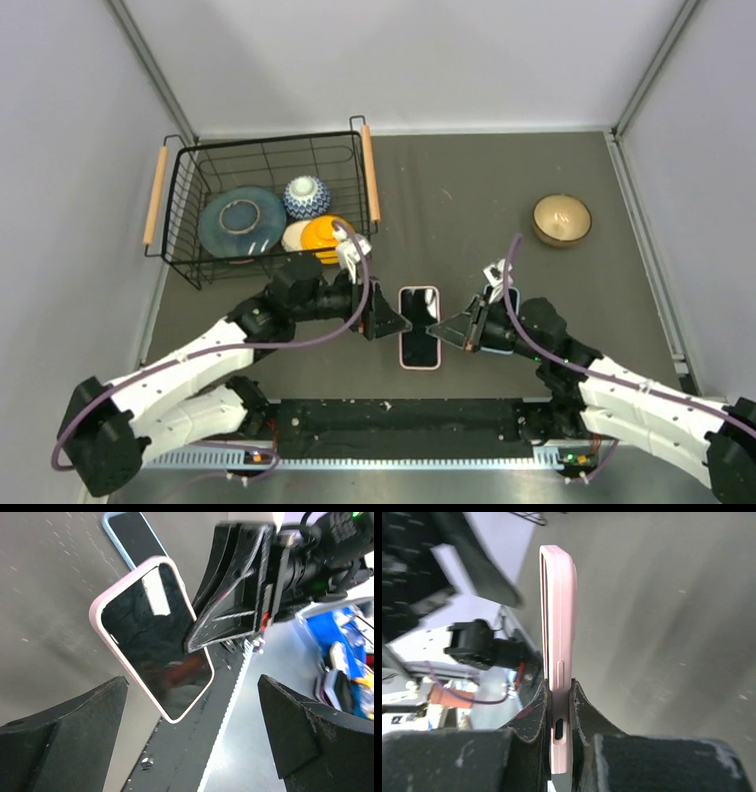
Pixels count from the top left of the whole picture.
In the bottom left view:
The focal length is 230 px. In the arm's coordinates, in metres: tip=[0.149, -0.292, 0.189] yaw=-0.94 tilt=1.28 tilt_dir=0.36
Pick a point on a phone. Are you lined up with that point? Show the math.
Phone: pixel (153, 637)
Spot straight below the gripper: (146, 690)
Offset right in the image ≈ -0.009 m (measured in the arm's xy plane; from this camera angle, the point appears right of the landing spot)
Offset up in the image ≈ 0.039 m
Image right, in the arm's axes = (cos(yaw), sin(yaw)) = (cos(-0.94), sin(-0.94)) = (0.590, -0.808)
Image up, in the arm's axes = (-sin(yaw), cos(yaw)) = (0.808, 0.590)
Move = offset right · image right + offset up · image up = -0.009 · (0.590, -0.808) + 0.039 · (0.808, 0.590) = (0.026, 0.030) m
New position = tip + move = (0.149, -0.292) + (0.026, 0.030) = (0.175, -0.262) m
Distance to move = √(0.026² + 0.030²) = 0.040 m
Lined up (within 0.02 m)? 0.040 ≥ 0.02, so no
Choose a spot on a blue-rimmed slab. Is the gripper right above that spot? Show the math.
Blue-rimmed slab: pixel (131, 535)
Spot straight below the gripper: (146, 690)
Offset right in the image ≈ 0.012 m (measured in the arm's xy plane; from this camera angle, the point appears left of the landing spot)
Offset up in the image ≈ 0.242 m
Image right, in the arm's axes = (cos(yaw), sin(yaw)) = (cos(-0.94), sin(-0.94)) = (0.590, -0.808)
Image up, in the arm's axes = (-sin(yaw), cos(yaw)) = (0.808, 0.590)
Move = offset right · image right + offset up · image up = 0.012 · (0.590, -0.808) + 0.242 · (0.808, 0.590) = (0.203, 0.133) m
New position = tip + move = (0.149, -0.292) + (0.203, 0.133) = (0.352, -0.159) m
Distance to move = √(0.203² + 0.133²) = 0.243 m
Lined up (within 0.02 m)? 0.243 ≥ 0.02, so no
